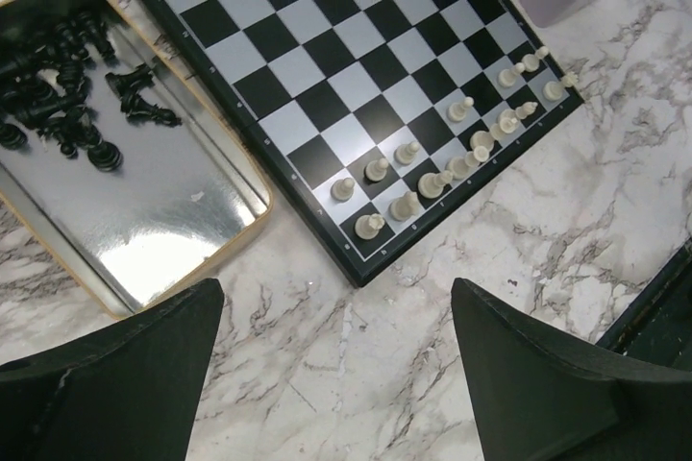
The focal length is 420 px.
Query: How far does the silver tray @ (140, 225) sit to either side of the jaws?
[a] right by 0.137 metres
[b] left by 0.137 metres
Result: b
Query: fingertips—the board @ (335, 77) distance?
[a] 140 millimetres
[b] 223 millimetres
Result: b
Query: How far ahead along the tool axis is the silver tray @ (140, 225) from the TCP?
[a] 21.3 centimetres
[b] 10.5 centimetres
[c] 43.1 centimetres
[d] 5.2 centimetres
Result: b
